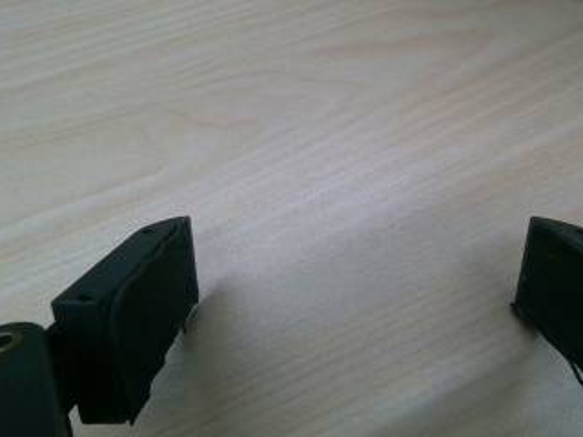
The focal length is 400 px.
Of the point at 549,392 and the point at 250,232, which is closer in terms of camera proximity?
the point at 549,392

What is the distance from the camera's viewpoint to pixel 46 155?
13.8 centimetres

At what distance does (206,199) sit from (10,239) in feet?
0.195

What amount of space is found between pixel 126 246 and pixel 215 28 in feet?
0.377

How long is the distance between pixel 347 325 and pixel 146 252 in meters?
0.053

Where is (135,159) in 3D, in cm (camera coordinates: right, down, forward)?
(-5.1, -1.9, 13.4)

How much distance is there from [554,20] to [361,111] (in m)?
0.088

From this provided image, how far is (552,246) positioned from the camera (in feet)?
0.247

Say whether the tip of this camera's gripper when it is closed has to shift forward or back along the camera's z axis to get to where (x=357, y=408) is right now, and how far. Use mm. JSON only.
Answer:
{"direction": "back", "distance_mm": 20}

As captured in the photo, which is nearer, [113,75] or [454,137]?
[454,137]

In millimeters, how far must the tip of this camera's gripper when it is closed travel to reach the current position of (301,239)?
16

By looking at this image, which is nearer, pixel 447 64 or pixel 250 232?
pixel 250 232

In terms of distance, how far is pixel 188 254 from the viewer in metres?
0.091

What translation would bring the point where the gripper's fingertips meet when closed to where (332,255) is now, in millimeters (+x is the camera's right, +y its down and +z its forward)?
(-7, 3, -2)

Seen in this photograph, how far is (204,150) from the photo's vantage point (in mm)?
132

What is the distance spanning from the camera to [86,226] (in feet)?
0.406

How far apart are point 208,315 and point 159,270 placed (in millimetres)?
34

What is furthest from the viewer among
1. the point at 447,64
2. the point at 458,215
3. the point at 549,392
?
the point at 447,64

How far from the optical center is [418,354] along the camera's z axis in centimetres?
9.6

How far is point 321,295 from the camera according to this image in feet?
0.348

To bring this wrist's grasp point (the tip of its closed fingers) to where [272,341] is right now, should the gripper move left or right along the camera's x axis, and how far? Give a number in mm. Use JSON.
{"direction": "left", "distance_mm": 23}

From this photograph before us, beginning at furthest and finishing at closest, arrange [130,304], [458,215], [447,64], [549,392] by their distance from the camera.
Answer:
[447,64], [458,215], [549,392], [130,304]

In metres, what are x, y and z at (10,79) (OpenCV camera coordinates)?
(-0.106, -0.053, 0.157)

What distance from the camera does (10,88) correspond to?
0.155 m

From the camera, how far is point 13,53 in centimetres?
16.4

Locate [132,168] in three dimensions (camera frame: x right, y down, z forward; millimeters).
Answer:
(-51, -16, 132)

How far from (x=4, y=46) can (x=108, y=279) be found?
0.499 ft
